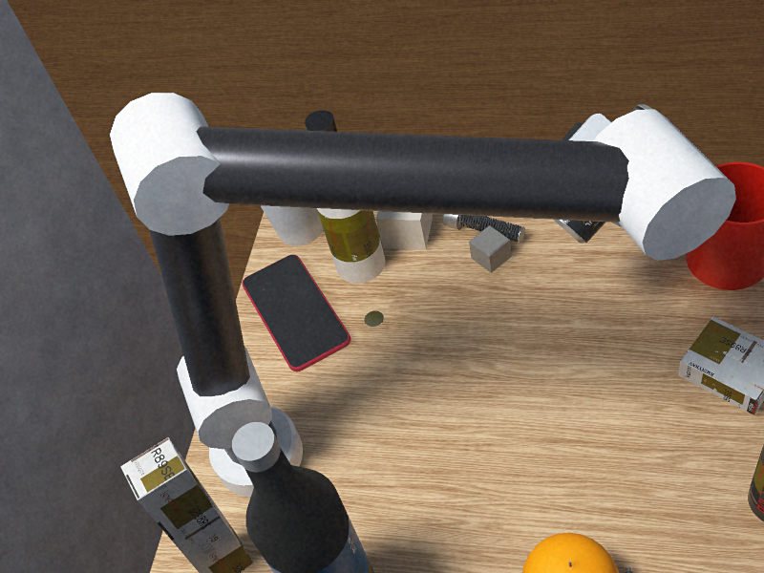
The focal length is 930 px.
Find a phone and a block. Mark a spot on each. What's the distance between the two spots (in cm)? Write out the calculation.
Phone: pixel (296, 312), depth ≈ 108.1 cm
Block: pixel (490, 248), depth ≈ 106.0 cm
Difference across the image ≈ 23.4 cm
Depth difference = 108.1 - 106.0 = 2.1 cm
Straight-line distance = √(difference across the image² + depth difference²) = √(23.4² + 2.1²) = 23.5 cm
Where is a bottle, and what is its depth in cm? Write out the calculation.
Pixel: (295, 511)
Opposite edges: (246, 527), (334, 487)
Span in the image = √((334 - 246)² + (527 - 487)²) = 97 px
True span ≈ 7.3 cm
Distance = focal length × true span / span in the image = 930 × 7.3 / 97 = 70.0 cm
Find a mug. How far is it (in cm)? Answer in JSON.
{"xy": [734, 241], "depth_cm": 95.0}
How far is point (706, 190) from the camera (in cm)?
59.3
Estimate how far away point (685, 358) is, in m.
0.937
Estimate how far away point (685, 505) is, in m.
0.873
